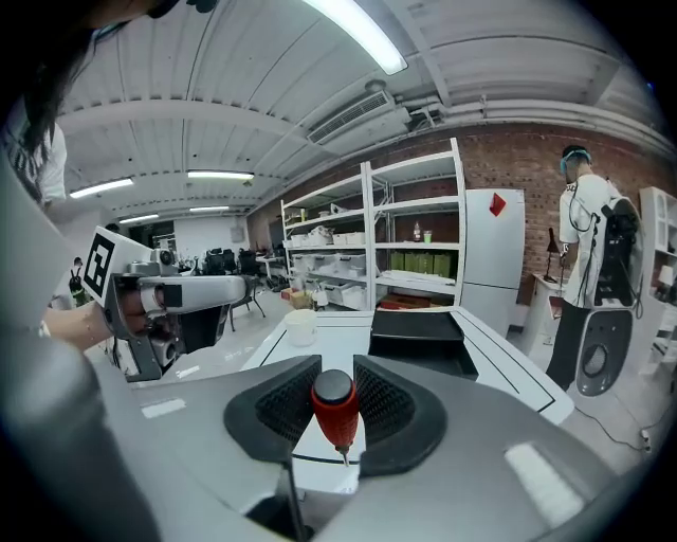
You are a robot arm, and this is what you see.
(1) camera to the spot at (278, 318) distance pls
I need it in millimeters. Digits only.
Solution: 2440
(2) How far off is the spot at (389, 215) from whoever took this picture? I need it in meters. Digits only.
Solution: 2.242
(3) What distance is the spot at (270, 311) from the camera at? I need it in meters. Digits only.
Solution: 2.657
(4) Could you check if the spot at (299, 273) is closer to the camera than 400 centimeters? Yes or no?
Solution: yes
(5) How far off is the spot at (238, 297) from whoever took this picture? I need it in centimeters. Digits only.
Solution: 13.6
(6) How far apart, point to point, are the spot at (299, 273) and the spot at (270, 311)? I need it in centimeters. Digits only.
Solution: 91.9
